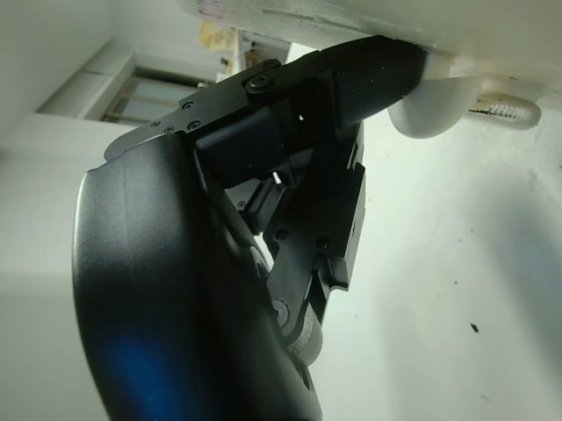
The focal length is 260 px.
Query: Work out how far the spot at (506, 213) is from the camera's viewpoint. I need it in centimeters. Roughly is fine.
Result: about 12 centimeters
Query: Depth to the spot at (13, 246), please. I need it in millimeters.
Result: about 1890 millimeters
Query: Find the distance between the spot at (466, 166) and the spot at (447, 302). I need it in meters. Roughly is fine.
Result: about 0.07 meters
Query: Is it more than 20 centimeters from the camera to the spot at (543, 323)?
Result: nope
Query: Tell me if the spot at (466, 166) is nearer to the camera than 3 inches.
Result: nope
